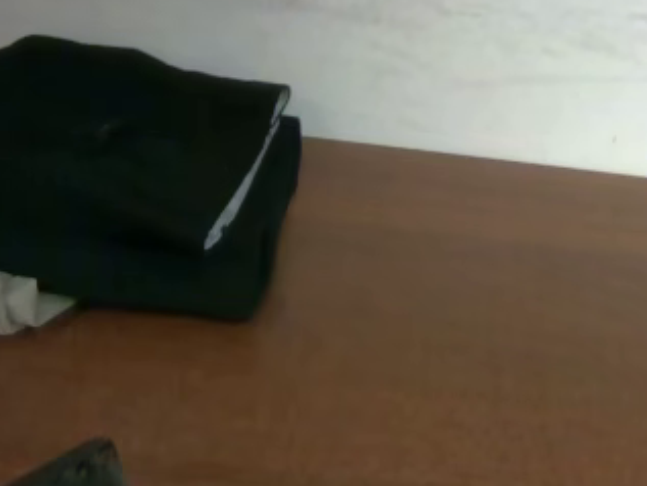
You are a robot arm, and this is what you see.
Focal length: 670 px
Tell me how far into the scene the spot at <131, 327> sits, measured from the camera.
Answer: Close to 396 millimetres.
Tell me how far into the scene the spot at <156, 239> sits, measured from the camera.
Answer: Close to 412 millimetres.
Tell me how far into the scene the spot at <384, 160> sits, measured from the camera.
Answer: Close to 598 millimetres.
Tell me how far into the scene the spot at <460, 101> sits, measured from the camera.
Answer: Close to 593 millimetres.
